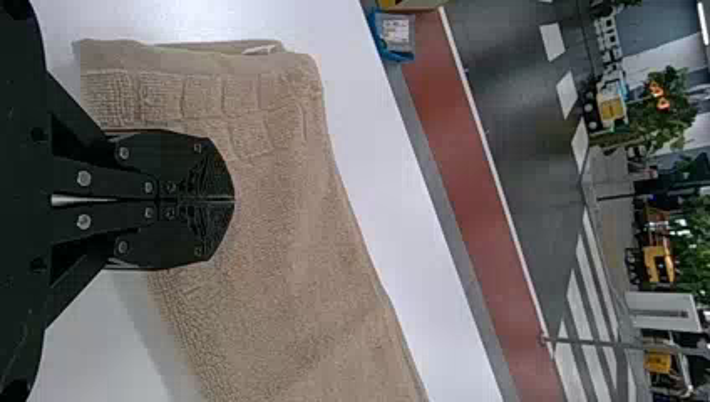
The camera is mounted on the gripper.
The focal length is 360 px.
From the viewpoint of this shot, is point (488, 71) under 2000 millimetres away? no
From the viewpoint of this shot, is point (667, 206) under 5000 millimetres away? no
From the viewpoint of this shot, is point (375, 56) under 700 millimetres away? yes
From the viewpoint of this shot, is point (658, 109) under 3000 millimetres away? no
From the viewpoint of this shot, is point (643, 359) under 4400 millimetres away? no
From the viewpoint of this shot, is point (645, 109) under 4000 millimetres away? no
